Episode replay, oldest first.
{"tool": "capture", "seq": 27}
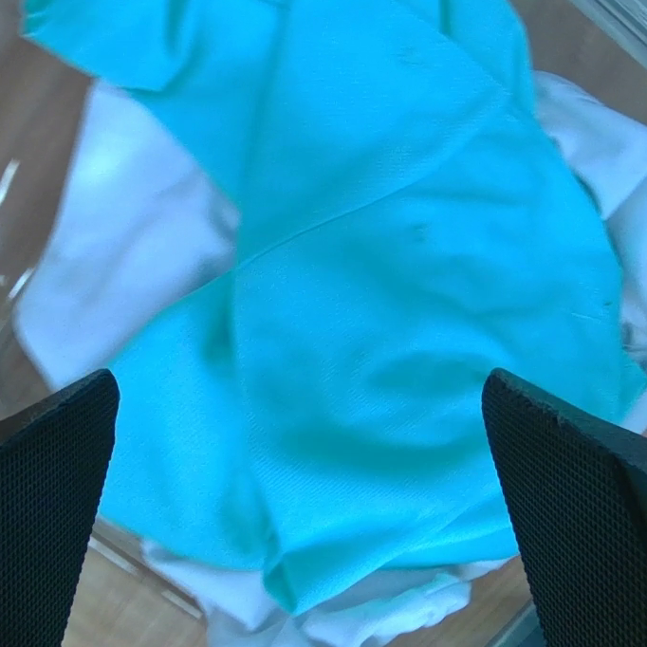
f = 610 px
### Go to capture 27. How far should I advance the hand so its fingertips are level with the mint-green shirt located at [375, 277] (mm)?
53

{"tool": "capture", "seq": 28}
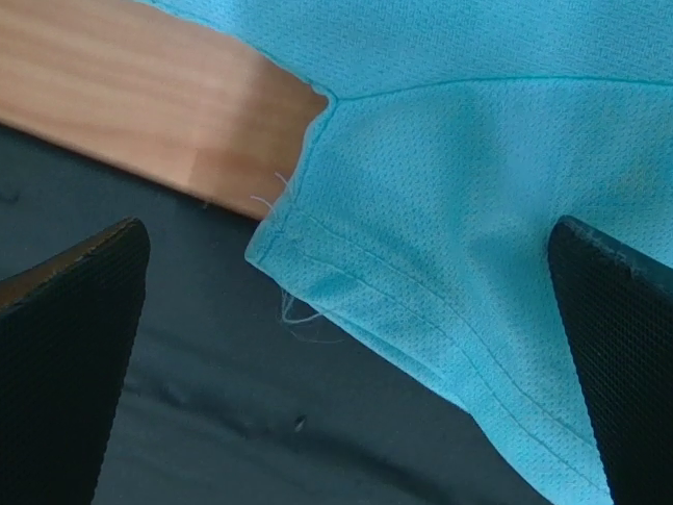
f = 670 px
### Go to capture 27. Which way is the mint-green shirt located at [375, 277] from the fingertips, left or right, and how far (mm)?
23 to the right

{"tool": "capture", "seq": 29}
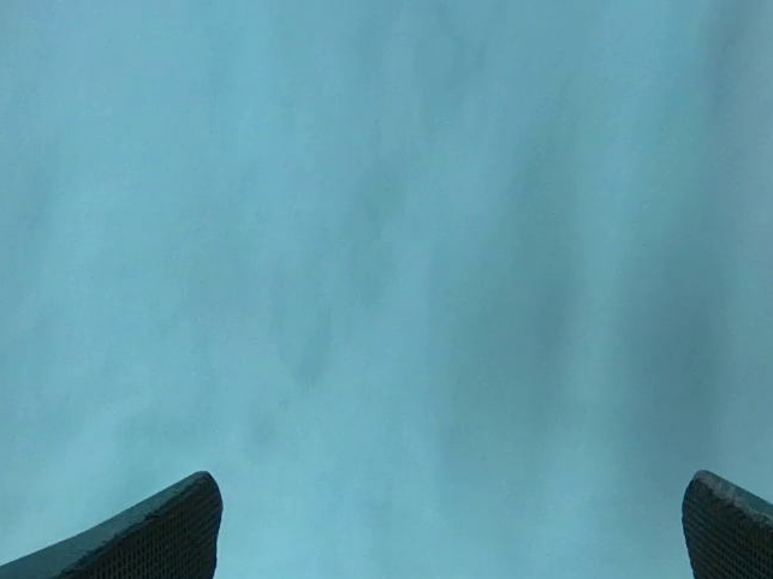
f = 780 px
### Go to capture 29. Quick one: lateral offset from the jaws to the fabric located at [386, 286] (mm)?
20 to the left

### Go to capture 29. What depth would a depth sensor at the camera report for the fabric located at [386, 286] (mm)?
222

